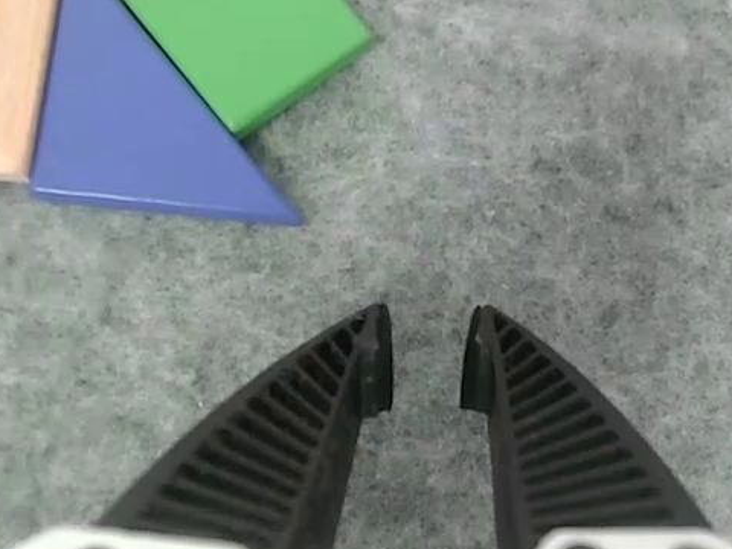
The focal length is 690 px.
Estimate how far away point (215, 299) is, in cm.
13.8
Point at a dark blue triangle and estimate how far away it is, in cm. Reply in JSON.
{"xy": [133, 119], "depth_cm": 12.8}
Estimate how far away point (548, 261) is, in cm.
15.6
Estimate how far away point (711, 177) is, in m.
0.167
